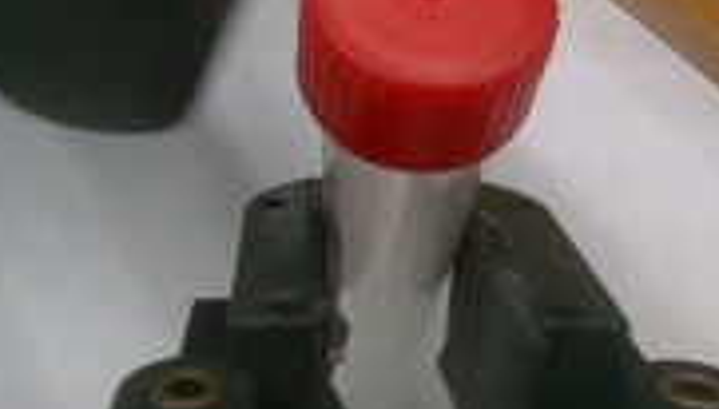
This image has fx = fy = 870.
Distance (the red cap at (427, 33), pixel (585, 180)) (cm) ... 19
camera range to the red cap at (427, 33) (cm) ... 6
pixel (172, 399) distance from viewpoint (cm) ... 7
lens-to-pixel (69, 164) distance (cm) ... 24
range to pixel (554, 331) (cm) ... 7
depth of pixel (248, 89) (cm) ... 26
